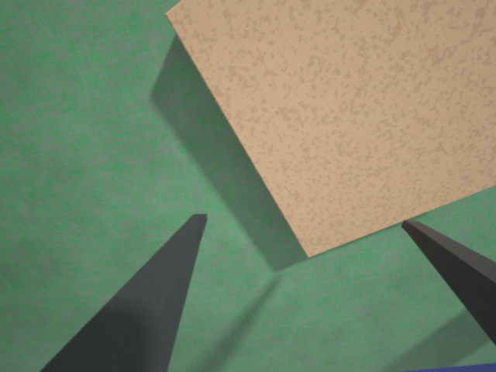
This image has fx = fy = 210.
To aim the arm at the box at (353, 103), jog it 2.7 centimeters right and 5.6 centimeters up.
To line up on the point at (323, 44), the camera view shows the gripper should go up.
Taken left-right from the claw, the point at (25, 53) is located 16.7 centimeters left.
The side offset from the fingertips to the point at (323, 44) works out to 0.7 centimeters right.
The planar move that aligns the end effector with the point at (205, 10) is 5.1 centimeters left and 9.6 centimeters up.
In the gripper's forward direction, the gap from the tips to the box measures 3.3 centimeters.
